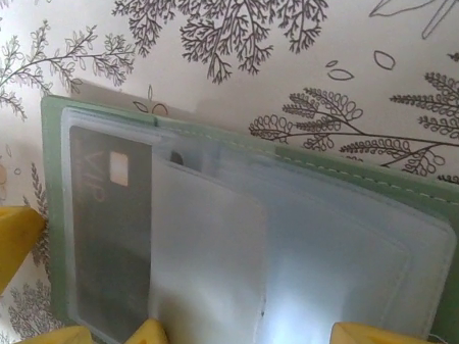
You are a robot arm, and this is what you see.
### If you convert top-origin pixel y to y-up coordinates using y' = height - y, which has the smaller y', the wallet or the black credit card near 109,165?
The wallet

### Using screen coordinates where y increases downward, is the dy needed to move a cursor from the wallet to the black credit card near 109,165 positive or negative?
Negative

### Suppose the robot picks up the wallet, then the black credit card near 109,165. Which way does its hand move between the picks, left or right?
Left

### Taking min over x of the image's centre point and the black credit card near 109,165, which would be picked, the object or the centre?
The object

